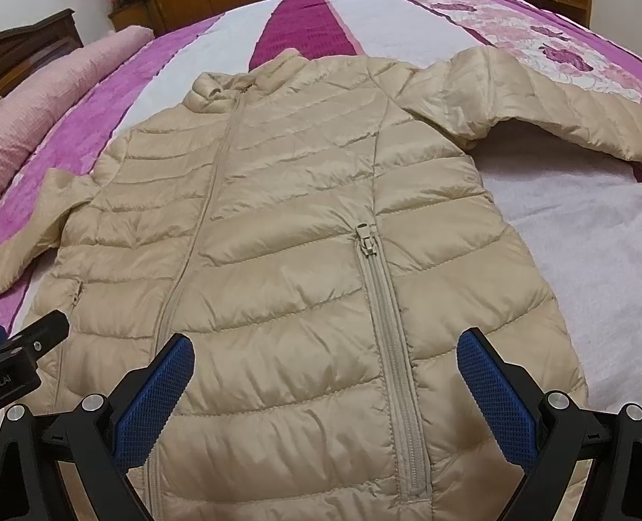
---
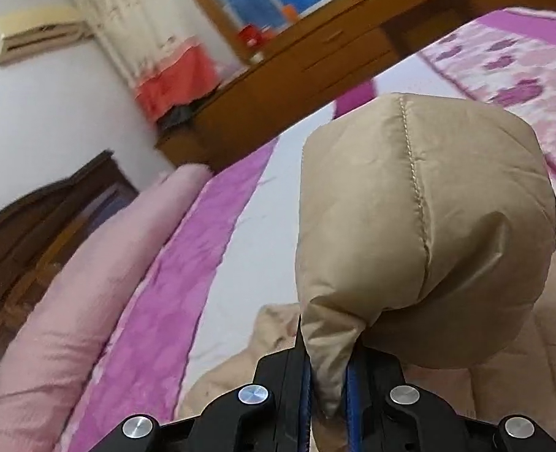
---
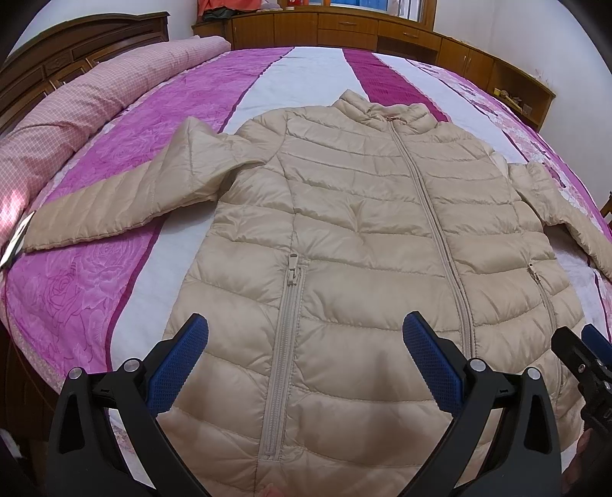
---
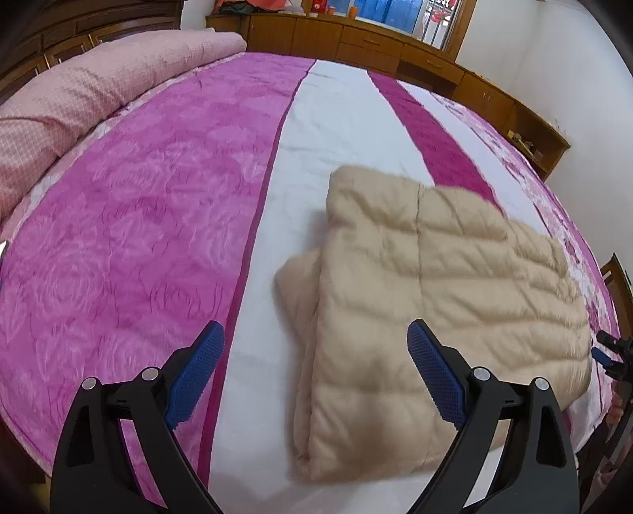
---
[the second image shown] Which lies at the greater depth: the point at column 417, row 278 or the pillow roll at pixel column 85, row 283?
The pillow roll at pixel column 85, row 283
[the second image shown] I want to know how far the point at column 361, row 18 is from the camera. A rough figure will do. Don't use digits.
One thousand eight hundred fifty-one millimetres
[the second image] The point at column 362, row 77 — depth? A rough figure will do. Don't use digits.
Two thousand thirty-five millimetres
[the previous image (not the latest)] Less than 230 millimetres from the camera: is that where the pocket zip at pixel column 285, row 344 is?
Yes
